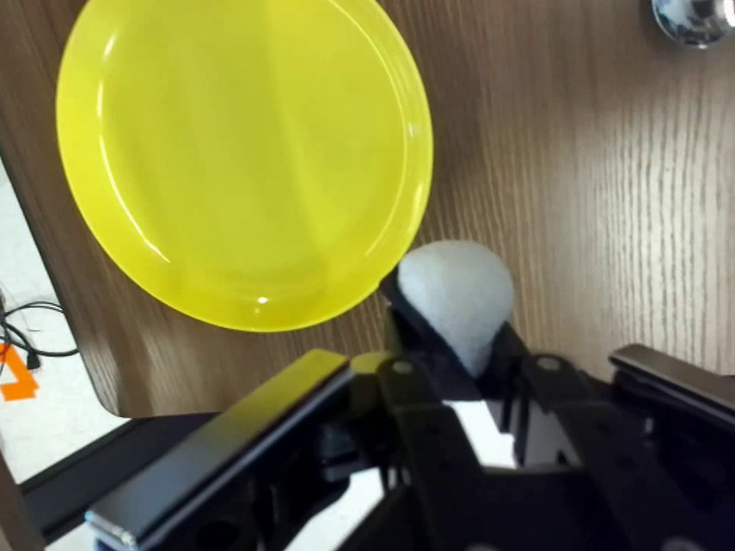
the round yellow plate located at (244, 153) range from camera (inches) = 11
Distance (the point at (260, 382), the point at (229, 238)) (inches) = 4
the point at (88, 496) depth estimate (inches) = 12
